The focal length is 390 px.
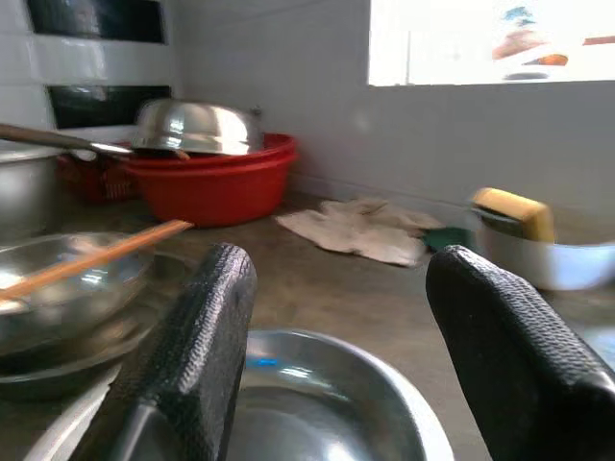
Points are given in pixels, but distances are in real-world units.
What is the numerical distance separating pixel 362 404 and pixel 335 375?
22mm

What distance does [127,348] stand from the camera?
10.29 inches

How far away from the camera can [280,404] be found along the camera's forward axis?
226 mm

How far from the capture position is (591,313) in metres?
0.336

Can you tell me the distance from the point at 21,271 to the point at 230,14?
66.8 cm

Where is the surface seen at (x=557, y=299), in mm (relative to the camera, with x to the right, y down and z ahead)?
(230, 69, 357)

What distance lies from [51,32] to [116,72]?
134 millimetres

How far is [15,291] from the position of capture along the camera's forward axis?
23.1cm

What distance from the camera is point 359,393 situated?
22.1 cm

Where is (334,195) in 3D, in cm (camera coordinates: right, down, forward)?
(4.4, -5.2, 68.8)

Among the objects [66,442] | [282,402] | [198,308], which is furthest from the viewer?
[282,402]

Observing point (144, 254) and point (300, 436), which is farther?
point (144, 254)

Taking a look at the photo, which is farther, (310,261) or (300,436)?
(310,261)

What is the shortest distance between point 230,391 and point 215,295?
18mm

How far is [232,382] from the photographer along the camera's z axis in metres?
0.074

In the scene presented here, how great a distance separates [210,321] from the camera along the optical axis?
66 mm

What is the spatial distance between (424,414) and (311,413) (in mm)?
65

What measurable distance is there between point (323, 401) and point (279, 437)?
0.031 metres

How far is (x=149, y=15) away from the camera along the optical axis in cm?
89.2

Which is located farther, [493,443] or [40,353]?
[40,353]

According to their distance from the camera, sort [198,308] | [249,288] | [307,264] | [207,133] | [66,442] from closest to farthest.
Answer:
1. [198,308]
2. [249,288]
3. [66,442]
4. [307,264]
5. [207,133]

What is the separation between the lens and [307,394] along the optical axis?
226 millimetres

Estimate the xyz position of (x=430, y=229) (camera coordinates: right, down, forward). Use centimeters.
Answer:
(16.0, 0.5, 51.6)
